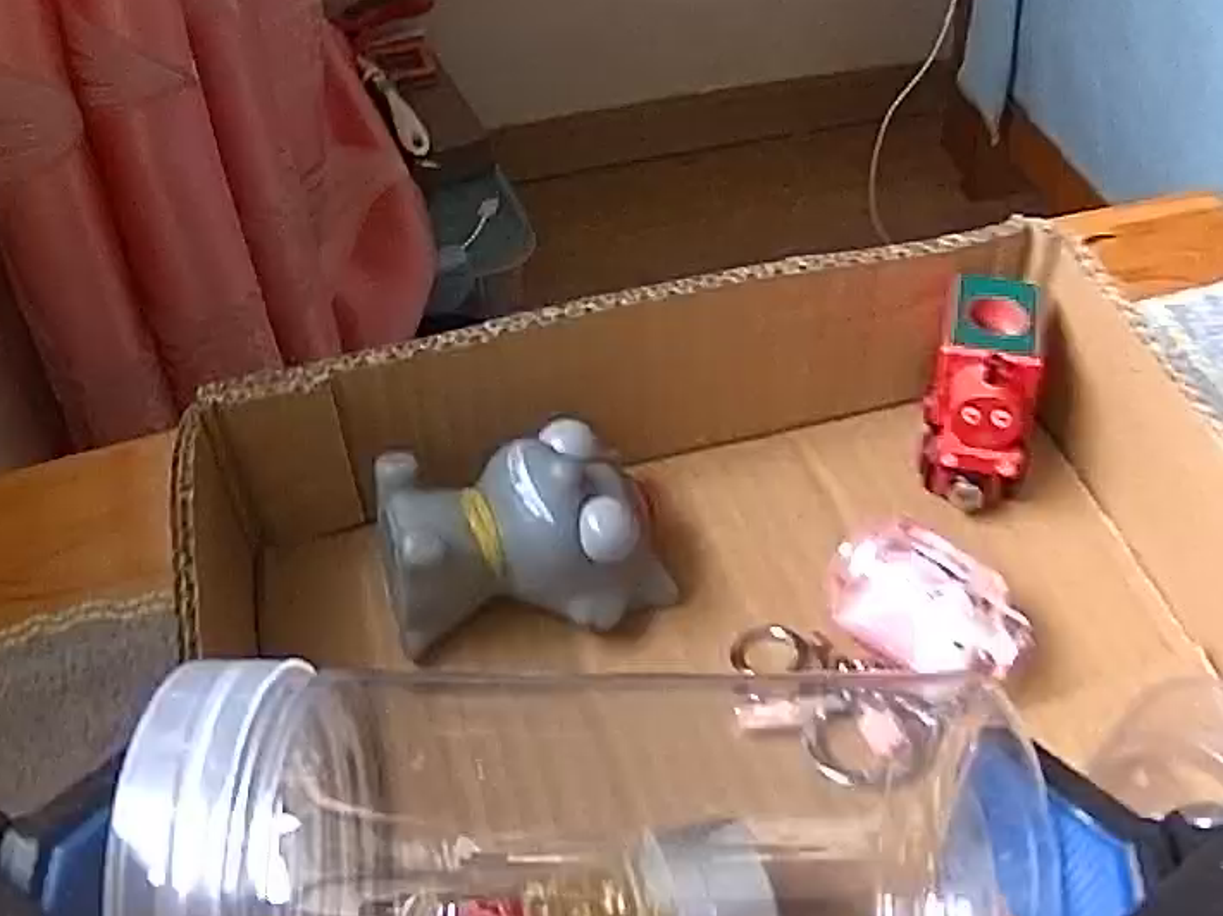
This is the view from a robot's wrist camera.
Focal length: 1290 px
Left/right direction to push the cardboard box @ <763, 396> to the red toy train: right.
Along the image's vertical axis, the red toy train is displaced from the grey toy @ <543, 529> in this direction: up.
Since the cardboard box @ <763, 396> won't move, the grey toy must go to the right in the image to meet it.
